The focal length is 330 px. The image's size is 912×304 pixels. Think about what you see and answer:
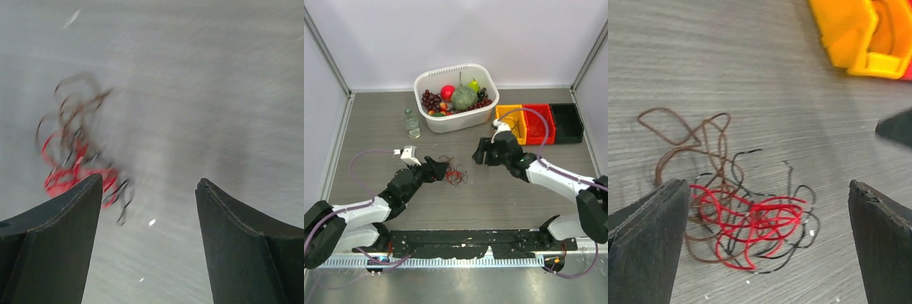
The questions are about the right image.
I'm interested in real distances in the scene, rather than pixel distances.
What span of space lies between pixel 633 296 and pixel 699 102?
0.658 feet

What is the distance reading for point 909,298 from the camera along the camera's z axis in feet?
0.274

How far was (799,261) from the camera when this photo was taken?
0.276 metres

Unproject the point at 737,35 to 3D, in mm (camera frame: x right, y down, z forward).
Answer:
(-23, -117, 329)

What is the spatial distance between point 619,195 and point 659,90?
8.8 cm

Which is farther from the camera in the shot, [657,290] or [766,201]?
[766,201]

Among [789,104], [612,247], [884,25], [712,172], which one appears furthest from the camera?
[884,25]

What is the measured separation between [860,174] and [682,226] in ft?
0.886

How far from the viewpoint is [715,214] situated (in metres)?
0.246

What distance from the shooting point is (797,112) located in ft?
1.122

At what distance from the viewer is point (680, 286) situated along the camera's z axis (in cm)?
21.4

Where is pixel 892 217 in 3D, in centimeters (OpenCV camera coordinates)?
(4.0, 2.0, 9.6)

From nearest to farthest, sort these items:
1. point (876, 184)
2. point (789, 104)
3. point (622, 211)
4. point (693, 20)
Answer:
point (622, 211) < point (693, 20) < point (789, 104) < point (876, 184)

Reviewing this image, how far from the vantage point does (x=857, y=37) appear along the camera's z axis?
372 mm

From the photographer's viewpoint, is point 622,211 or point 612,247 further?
point 622,211

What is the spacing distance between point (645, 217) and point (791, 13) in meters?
0.363

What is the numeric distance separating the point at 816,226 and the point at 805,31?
243 millimetres

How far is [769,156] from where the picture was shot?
0.298 metres

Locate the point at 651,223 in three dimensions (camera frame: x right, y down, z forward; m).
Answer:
(-0.034, 0.023, 0.105)

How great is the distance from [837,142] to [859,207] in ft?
0.789

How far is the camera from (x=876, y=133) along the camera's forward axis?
0.230 m

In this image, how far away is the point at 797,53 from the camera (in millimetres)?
378
